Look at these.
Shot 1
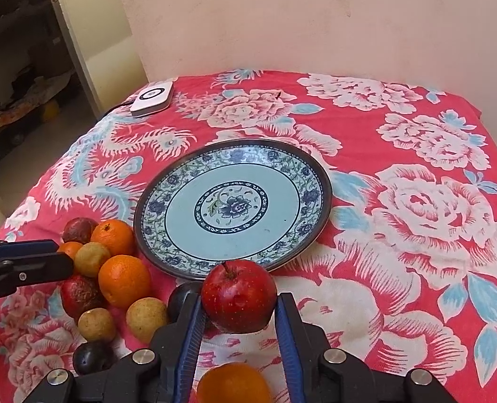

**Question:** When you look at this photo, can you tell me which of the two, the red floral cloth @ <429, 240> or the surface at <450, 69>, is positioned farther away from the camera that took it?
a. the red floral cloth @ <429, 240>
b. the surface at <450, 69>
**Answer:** b. the surface at <450, 69>

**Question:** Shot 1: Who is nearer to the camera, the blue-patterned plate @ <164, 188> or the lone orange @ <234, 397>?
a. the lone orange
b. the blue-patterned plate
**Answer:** a. the lone orange

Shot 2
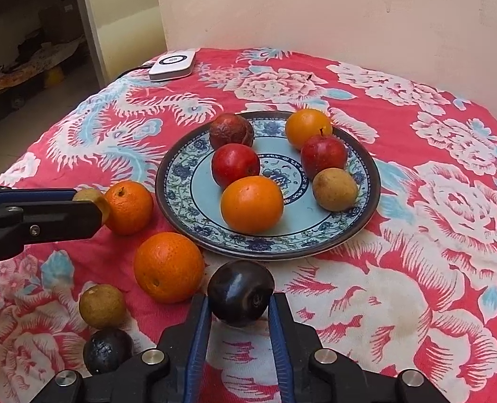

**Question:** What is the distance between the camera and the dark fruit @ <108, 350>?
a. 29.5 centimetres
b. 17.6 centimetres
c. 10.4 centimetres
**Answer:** c. 10.4 centimetres

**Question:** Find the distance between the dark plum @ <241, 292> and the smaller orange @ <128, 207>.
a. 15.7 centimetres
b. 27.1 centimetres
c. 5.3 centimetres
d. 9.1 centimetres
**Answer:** d. 9.1 centimetres

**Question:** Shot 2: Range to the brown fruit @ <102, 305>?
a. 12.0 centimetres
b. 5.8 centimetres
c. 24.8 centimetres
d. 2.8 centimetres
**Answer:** a. 12.0 centimetres

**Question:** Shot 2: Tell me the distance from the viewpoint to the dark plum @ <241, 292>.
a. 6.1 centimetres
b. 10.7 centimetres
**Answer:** b. 10.7 centimetres

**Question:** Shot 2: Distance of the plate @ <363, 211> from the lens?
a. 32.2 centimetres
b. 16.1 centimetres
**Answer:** b. 16.1 centimetres

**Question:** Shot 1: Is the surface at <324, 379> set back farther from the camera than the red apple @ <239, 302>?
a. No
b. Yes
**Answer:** a. No

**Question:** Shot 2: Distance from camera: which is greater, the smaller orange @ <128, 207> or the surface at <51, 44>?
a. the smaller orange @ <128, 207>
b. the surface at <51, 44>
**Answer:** b. the surface at <51, 44>

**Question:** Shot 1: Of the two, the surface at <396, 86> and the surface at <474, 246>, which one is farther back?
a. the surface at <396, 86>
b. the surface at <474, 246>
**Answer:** a. the surface at <396, 86>

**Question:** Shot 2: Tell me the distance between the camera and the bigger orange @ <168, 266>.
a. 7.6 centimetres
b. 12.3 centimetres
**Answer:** b. 12.3 centimetres

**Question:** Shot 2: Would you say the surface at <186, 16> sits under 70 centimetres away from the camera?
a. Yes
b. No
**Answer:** a. Yes

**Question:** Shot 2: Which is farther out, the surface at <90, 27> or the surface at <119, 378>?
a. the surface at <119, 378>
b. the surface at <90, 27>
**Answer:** b. the surface at <90, 27>

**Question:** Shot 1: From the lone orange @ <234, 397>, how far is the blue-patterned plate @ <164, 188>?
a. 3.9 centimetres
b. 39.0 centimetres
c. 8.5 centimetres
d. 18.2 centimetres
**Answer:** d. 18.2 centimetres

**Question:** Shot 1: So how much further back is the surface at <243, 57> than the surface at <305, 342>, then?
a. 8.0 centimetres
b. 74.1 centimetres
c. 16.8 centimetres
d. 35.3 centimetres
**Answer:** d. 35.3 centimetres

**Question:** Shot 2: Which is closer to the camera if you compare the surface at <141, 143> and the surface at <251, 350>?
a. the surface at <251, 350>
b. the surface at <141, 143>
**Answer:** a. the surface at <251, 350>

